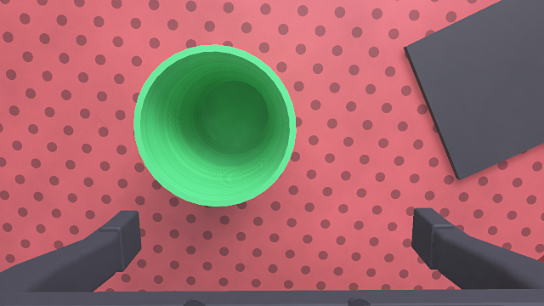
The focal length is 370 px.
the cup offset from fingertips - 0.04 m to the left, then 0.03 m up, then 0.12 m forward
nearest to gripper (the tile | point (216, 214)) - point (216, 214)
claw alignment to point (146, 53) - 0.09 m to the left, then 0.08 m up
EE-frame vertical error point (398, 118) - 0.03 m up
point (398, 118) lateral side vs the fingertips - right
